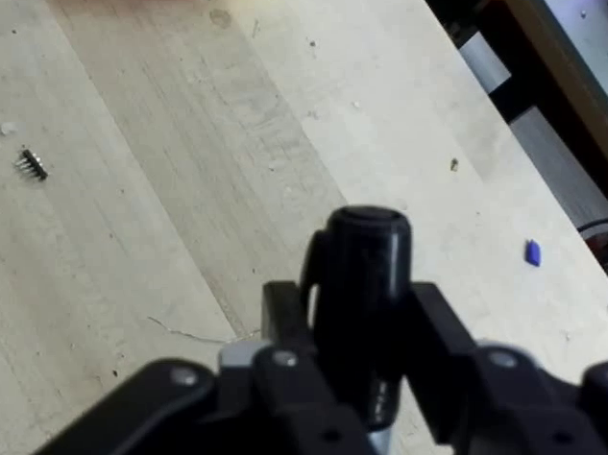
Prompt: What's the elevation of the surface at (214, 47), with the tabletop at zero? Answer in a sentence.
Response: Its height is 0 mm.

